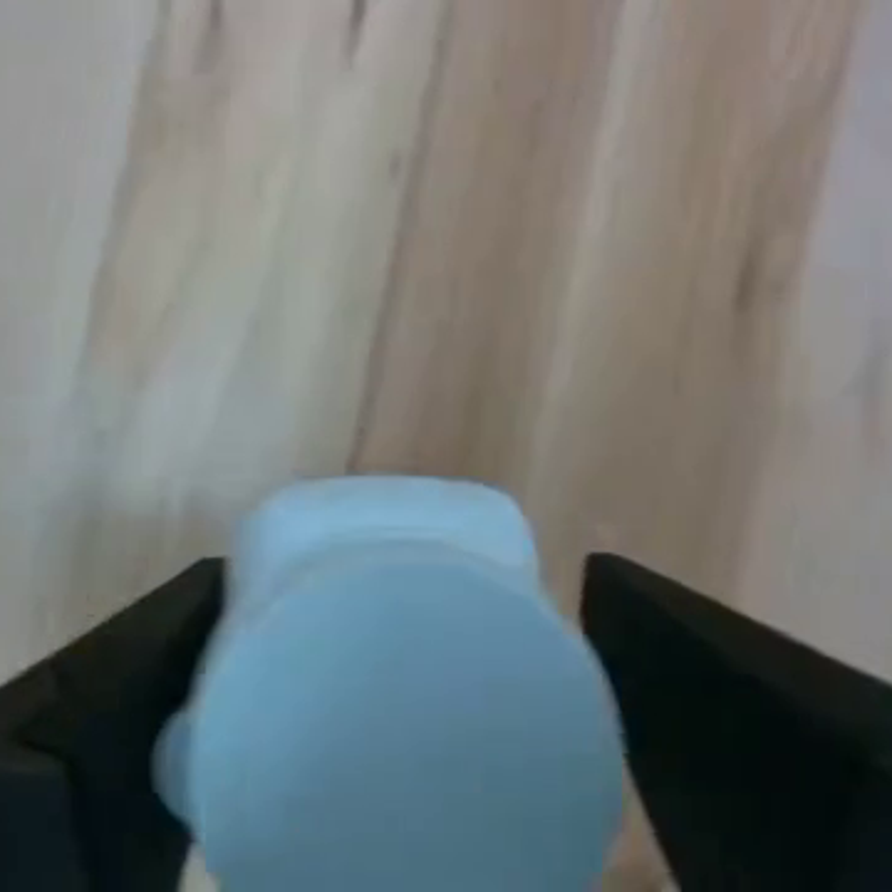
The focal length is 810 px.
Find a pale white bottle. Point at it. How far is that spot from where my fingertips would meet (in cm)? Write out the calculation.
Where the fingertips would meet: pixel (407, 596), depth ~ 11.0 cm
Pale white bottle: pixel (392, 739), depth ~ 6.9 cm
Ahead = object depth - fingertip depth = 6.9 - 11.0 = -4.1 cm
Right of the fingertips ~ -0.5 cm
Down from the fingertips ~ 0.5 cm
Straight-line distance = sqrt(ahead**2 + right**2 + down**2) = sqrt((-4.1)**2 + (-0.5)**2 + 0.5**2) = 4.2 cm
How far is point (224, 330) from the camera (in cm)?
15.4
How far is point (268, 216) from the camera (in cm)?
15.4
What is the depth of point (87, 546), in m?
0.153
